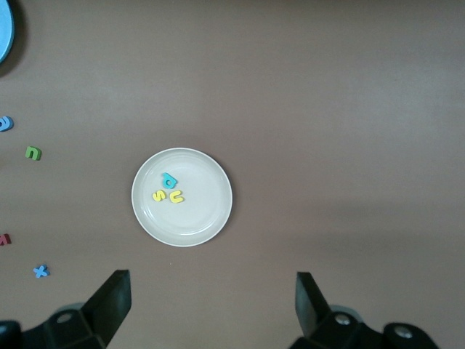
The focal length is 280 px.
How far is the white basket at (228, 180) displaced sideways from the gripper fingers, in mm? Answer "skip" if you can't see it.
skip
find the forward offset of the beige plate at (204, 211) from the fingertips along the gripper's pointing direction
[mm]
Answer "skip" if you can't see it.
About 405 millimetres.
